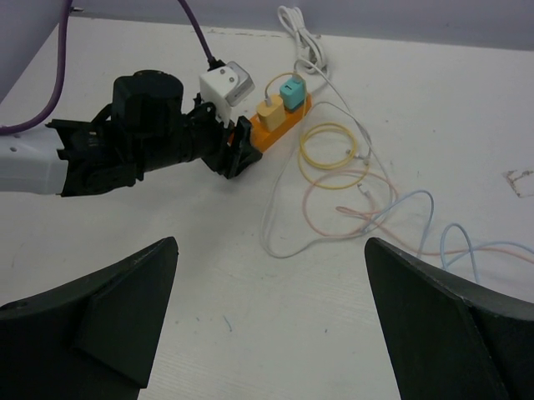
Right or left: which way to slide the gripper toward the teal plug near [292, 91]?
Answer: right
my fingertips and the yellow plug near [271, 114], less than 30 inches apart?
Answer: yes
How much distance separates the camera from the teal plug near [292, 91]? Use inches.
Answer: 19.9
